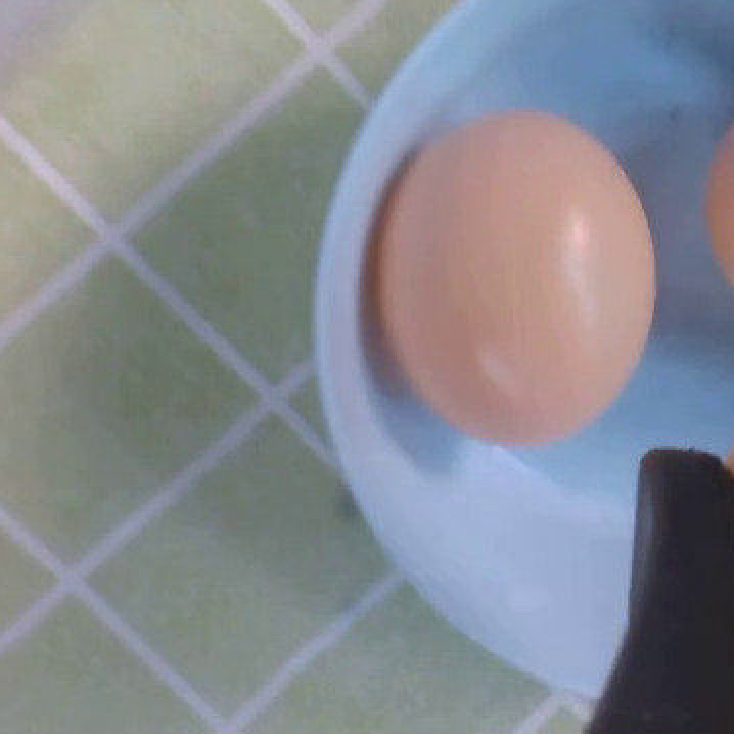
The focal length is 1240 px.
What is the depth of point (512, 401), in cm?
18.1
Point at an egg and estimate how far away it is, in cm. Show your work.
Pixel: (516, 254)
Endpoints: (516, 111), (516, 444)
Apparent span = 444 - 111 = 333 px
Real span ~ 5.0 cm
Distance = focal length * real span / apparent span = 1240 * 5.0 / 333 = 18.6 cm
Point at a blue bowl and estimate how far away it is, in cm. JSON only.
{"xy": [690, 7], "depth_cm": 20.1}
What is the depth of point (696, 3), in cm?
20.0
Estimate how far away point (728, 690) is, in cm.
7.3
